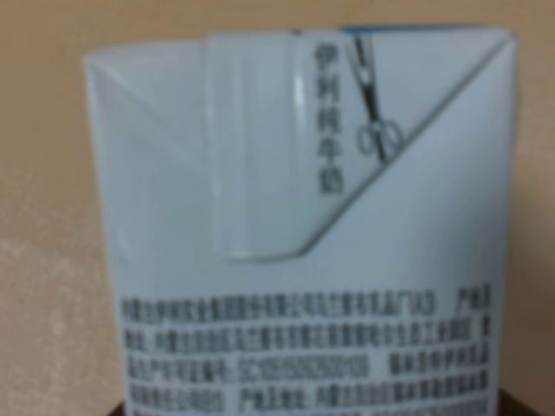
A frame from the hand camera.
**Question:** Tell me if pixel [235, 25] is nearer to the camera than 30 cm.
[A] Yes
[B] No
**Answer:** [A]

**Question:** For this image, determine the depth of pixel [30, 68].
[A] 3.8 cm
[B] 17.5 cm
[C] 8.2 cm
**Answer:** [B]

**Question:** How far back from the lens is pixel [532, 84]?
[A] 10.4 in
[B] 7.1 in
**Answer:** [B]

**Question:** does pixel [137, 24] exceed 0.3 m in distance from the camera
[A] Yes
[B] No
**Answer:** [B]

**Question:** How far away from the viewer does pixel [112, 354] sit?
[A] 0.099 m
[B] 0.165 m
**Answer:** [A]

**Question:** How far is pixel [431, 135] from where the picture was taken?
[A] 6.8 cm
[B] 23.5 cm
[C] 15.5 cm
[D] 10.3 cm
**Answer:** [A]

